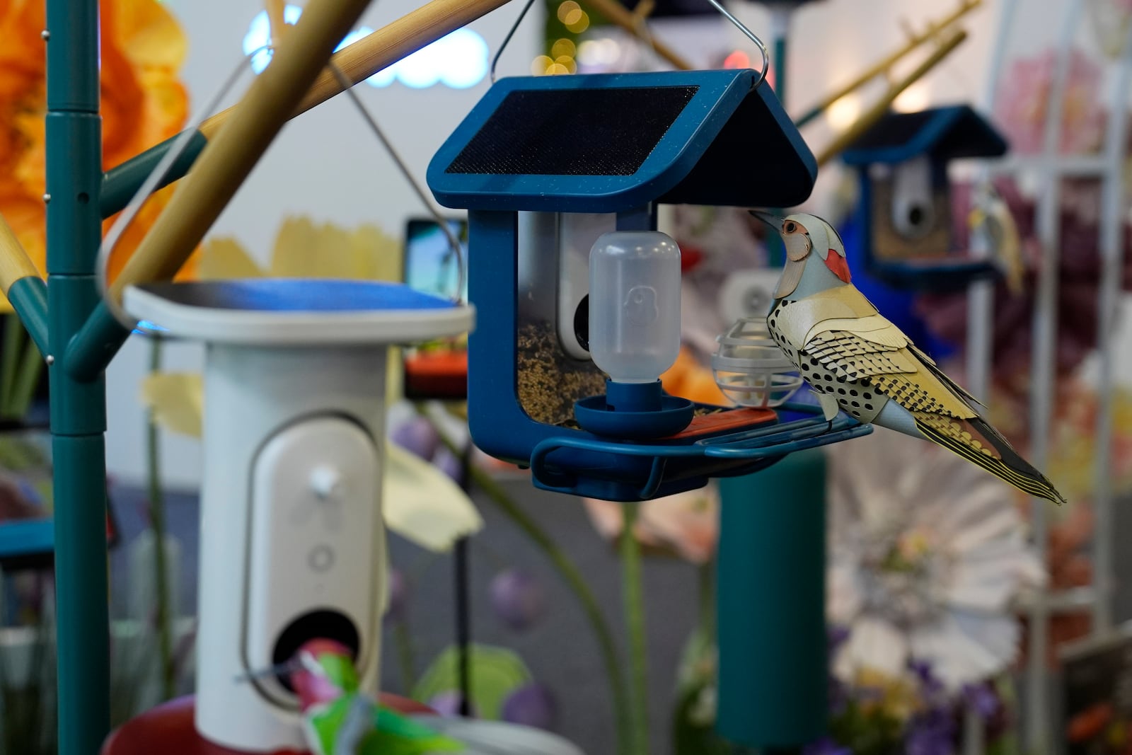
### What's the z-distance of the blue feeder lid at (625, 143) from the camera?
98.6 cm.

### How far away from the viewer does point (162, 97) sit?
124.8 cm.

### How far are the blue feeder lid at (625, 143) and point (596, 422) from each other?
15.3 cm.

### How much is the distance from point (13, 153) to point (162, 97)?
11.1 cm.

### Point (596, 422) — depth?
100.8 cm.

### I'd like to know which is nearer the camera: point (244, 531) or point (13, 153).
Point (244, 531).

